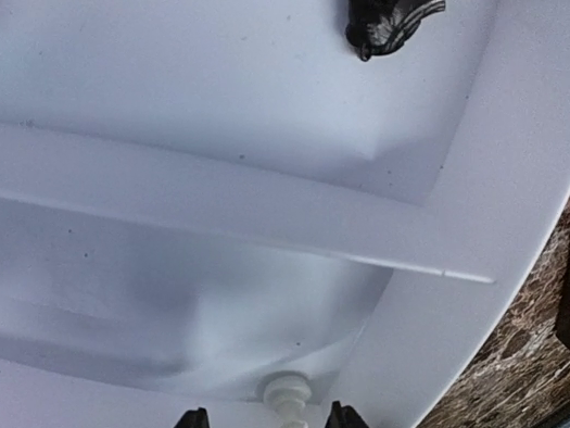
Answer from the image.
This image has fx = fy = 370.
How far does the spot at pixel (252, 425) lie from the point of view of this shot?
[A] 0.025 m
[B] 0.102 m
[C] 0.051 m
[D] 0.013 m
[B] 0.102 m
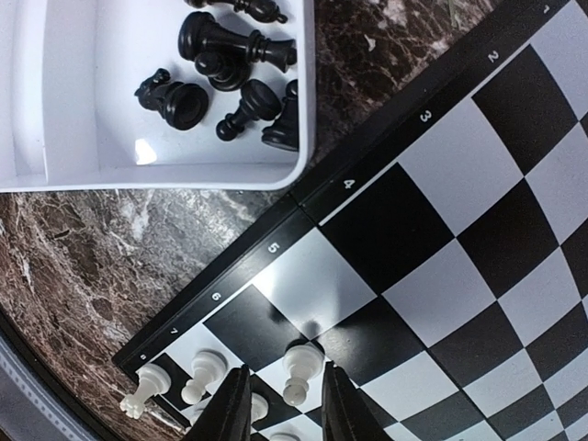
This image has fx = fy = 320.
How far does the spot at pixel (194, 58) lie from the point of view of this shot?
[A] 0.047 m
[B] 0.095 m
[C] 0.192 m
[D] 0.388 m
[B] 0.095 m
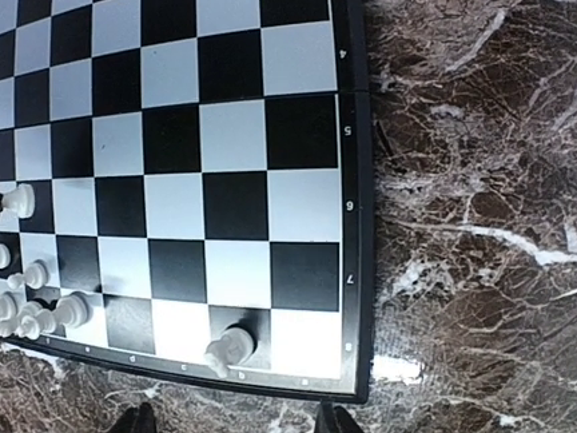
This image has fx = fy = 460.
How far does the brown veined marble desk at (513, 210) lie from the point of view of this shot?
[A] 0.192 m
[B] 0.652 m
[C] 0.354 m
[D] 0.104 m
[A] 0.192 m
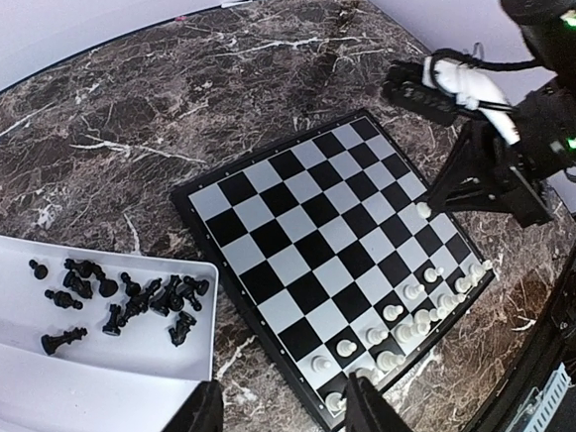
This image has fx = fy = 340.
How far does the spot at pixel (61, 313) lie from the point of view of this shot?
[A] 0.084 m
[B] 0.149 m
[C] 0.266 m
[C] 0.266 m
